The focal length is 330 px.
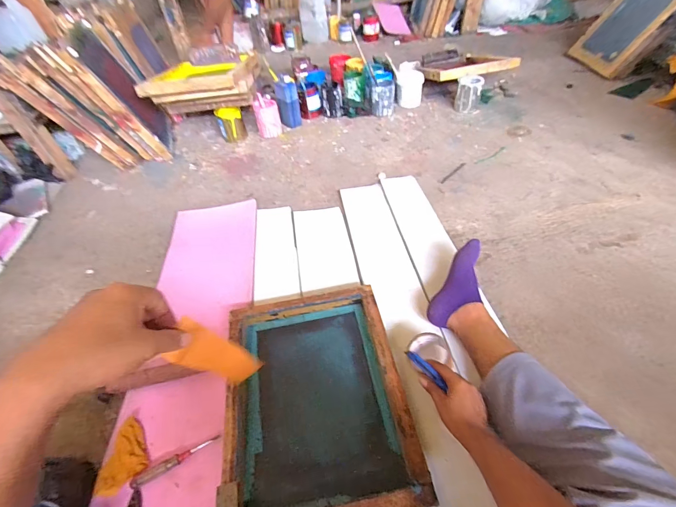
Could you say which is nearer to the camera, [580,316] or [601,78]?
[580,316]

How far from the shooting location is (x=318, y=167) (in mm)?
1250

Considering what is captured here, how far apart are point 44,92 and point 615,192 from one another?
70.85 inches

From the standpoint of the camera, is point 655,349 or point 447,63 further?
point 447,63

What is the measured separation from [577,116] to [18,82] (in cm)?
190.9

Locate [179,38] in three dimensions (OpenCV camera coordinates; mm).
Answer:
(-863, -1168, 1785)

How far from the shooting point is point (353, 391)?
697 millimetres

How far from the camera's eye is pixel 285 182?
1207 millimetres

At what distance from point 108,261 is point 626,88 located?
6.892 ft

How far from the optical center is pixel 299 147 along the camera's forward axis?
134.0 centimetres

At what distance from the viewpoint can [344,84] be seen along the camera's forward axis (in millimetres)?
1446

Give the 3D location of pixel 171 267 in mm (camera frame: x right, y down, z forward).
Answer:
(-472, 41, 934)

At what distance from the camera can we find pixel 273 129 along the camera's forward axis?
1394 mm

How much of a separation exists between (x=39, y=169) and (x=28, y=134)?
0.565ft

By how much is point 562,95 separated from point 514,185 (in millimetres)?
659

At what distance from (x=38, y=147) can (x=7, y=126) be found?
10.3 cm

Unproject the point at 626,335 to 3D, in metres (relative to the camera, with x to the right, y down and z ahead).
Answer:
(0.641, 0.182, 0.730)

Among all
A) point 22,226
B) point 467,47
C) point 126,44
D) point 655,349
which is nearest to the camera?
point 655,349

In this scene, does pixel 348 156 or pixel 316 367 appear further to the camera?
pixel 348 156

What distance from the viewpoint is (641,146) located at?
1.067 meters

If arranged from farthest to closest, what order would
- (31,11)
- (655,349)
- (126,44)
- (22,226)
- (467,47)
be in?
(467,47), (126,44), (31,11), (22,226), (655,349)

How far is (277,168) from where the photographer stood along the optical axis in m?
1.270

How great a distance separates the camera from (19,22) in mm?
1170
